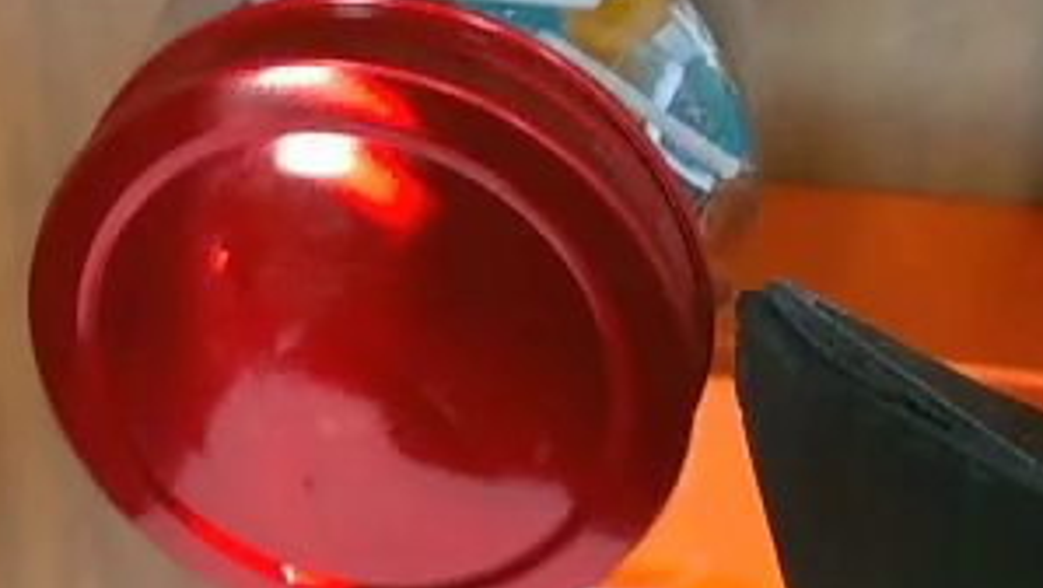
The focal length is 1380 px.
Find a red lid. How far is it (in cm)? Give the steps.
Pixel: (372, 281)
Endpoints: (84, 150), (674, 478)
Size in the image = √((674 - 84)² + (478 - 150)²) = 675 px
Actual size ≈ 6.2 cm
Distance from the camera = focal length · actual size / size in the image = 1380 · 6.2 / 675 = 12.7 cm
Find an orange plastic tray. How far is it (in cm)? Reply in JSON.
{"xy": [1041, 299], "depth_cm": 20.0}
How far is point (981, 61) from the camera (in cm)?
22.5
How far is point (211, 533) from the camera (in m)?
0.141
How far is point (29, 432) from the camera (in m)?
0.313
